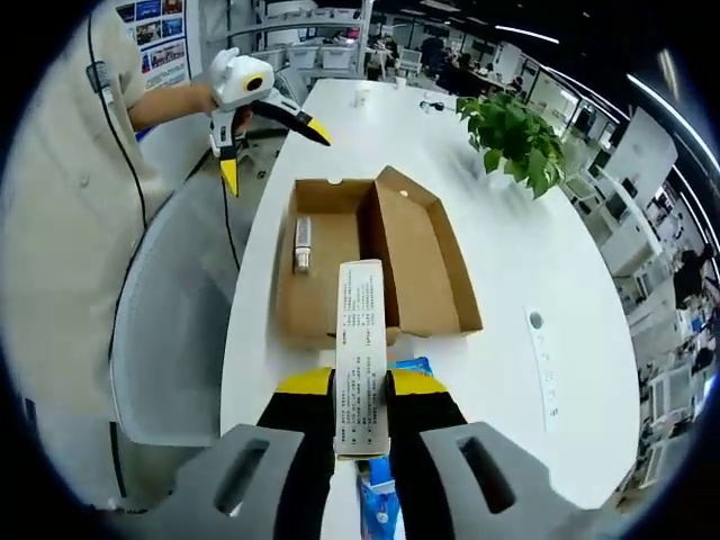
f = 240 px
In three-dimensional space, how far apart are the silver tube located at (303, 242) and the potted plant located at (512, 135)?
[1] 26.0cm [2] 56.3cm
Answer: 2
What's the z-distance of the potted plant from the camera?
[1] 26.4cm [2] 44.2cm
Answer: 2
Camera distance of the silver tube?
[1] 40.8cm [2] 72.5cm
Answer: 1
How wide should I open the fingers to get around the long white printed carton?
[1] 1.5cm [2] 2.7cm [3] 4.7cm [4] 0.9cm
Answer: 2
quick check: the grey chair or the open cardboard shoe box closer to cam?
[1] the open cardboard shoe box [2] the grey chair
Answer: 2
